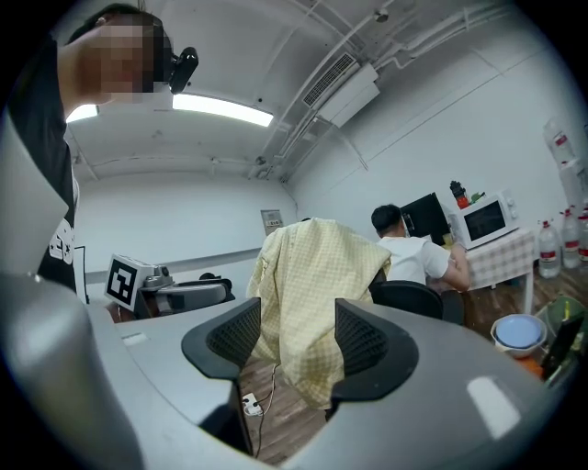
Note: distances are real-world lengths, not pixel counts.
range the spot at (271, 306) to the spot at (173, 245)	2.3 metres
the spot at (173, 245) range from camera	1.7 metres
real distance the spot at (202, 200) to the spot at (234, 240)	0.9 metres
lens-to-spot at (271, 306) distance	0.2 metres
